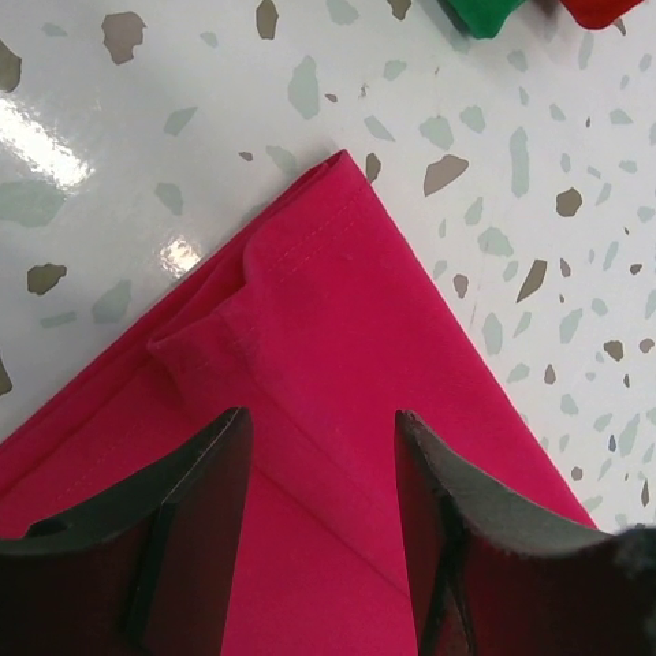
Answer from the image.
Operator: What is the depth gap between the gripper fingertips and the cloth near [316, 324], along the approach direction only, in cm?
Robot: 6.0 centimeters.
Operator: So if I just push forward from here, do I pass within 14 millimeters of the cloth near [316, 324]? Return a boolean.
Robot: False
